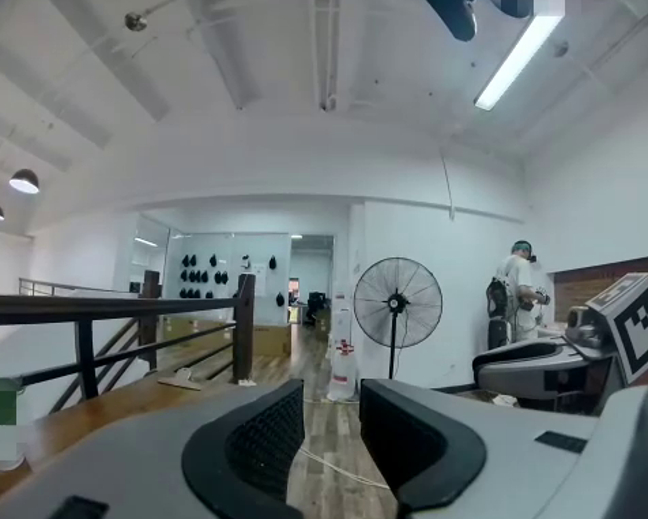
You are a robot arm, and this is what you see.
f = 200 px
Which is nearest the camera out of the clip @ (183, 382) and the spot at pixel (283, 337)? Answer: In the comparison between the clip @ (183, 382) and the spot at pixel (283, 337), the closer to the camera is the clip @ (183, 382).
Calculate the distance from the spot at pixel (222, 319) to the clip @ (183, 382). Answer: A straight line from the spot at pixel (222, 319) to the clip @ (183, 382) would be 3.57 m long.
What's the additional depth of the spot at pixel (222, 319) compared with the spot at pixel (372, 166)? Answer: With the spot at pixel (372, 166) set to zero depth, the spot at pixel (222, 319) sits at 1.43 m.
